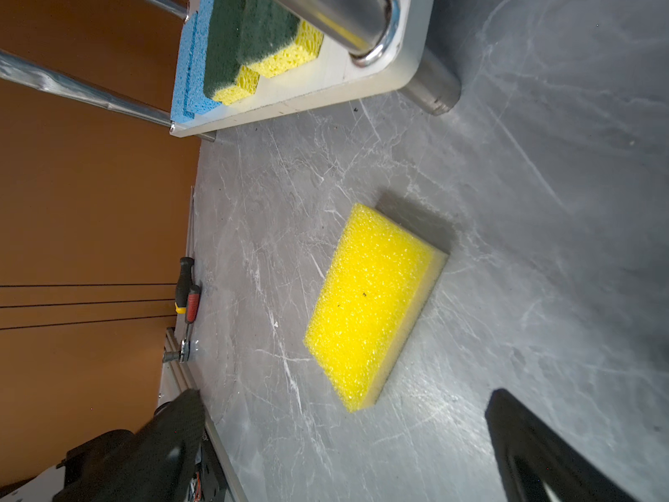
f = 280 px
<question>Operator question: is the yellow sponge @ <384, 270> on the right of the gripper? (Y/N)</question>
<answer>Y</answer>
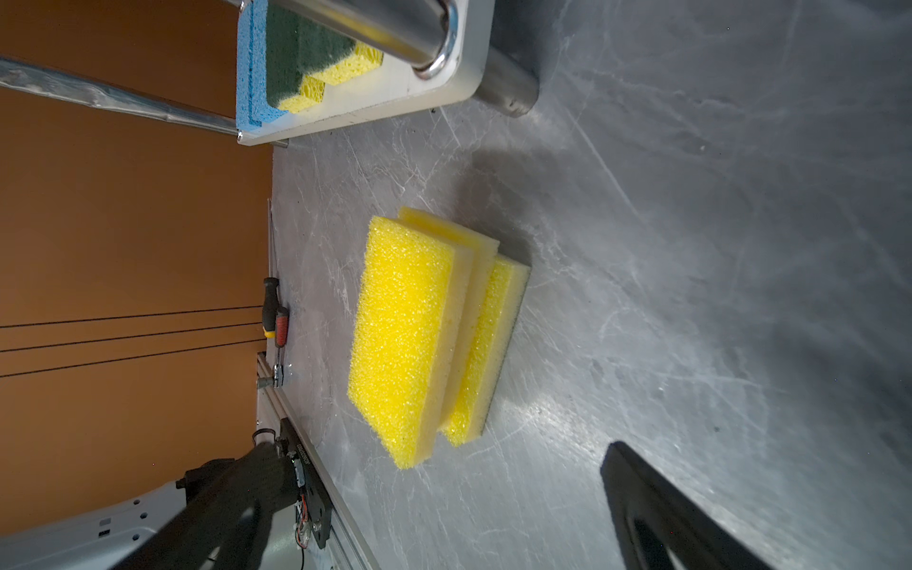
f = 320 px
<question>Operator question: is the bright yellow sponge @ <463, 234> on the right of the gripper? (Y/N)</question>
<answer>Y</answer>
